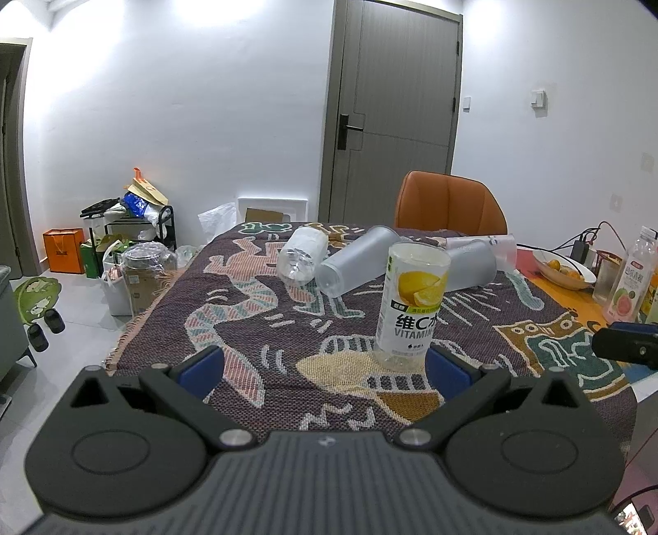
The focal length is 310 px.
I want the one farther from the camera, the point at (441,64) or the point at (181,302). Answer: The point at (441,64).
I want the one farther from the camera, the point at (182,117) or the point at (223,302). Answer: The point at (182,117).
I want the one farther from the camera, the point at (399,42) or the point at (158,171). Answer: The point at (158,171).
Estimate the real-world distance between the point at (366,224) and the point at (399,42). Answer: 128 cm.
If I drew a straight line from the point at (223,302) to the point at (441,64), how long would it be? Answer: 206 cm.
